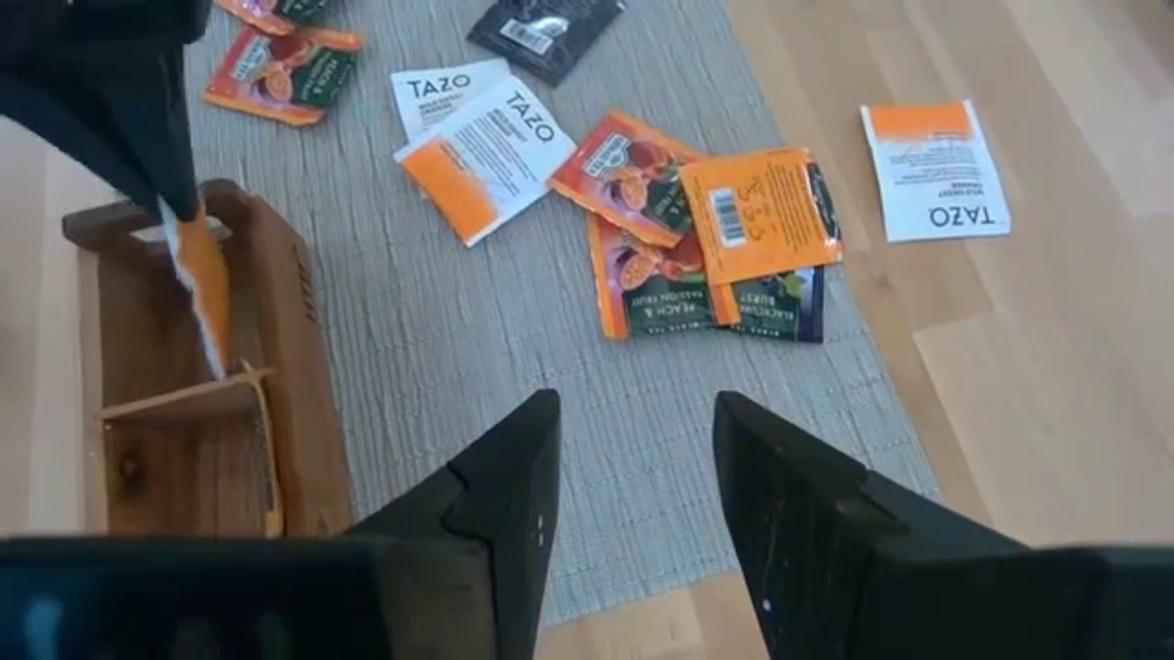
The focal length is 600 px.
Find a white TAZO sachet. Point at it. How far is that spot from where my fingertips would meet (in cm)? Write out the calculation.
Where the fingertips would meet: pixel (642, 430), depth ≈ 10.9 cm
White TAZO sachet: pixel (433, 90), depth ≈ 33.3 cm
Ahead = object depth − fingertip depth = 33.3 − 10.9 = 22.4 cm
Right of the fingertips ≈ -9.5 cm
Down from the fingertips ≈ -15.3 cm
Straight-line distance = √(ahead² + right² + down²) = √(22.4² + (-9.5)² + (-15.3)²) = 28.7 cm
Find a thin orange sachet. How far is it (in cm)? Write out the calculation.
Pixel: (760, 200)
Edges: (751, 154), (775, 273)
Span in the image = √((775 − 751)² + (273 − 154)²) = 121 px
Physical span ≈ 6.4 cm
Depth = focal length × physical span ÷ span in the image = 600 × 6.4 ÷ 121 = 31.7 cm
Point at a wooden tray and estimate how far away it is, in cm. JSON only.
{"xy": [213, 455], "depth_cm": 26.5}
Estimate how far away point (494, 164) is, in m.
0.308
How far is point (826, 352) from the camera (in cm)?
28.9
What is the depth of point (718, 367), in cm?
28.6
